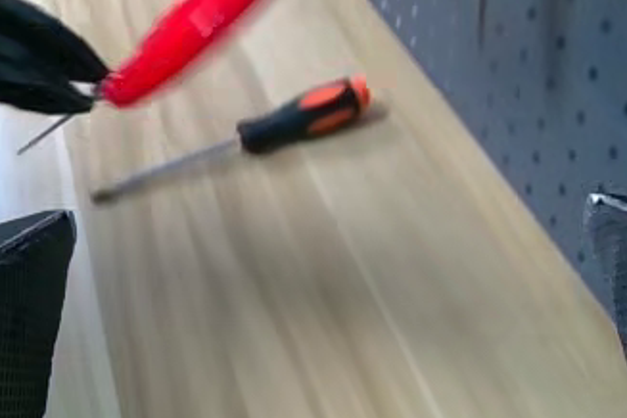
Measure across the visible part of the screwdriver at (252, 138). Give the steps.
Actual size ≈ 18.0 cm
Endpoints: (97, 201), (369, 92)
Size in the image = sqrt((369 - 97)^2 + (201 - 92)^2) = 293 px
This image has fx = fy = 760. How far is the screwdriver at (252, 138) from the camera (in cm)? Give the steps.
Distance = focal length * actual size / size in the image = 760 * 18.0 / 293 = 46.7 cm
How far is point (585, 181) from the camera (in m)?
0.348
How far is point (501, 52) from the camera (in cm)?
38.8
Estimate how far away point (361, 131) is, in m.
0.473
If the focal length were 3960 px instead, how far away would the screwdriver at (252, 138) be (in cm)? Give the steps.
Distance = focal length * actual size / size in the image = 3960 * 18.0 / 293 = 243.3 cm
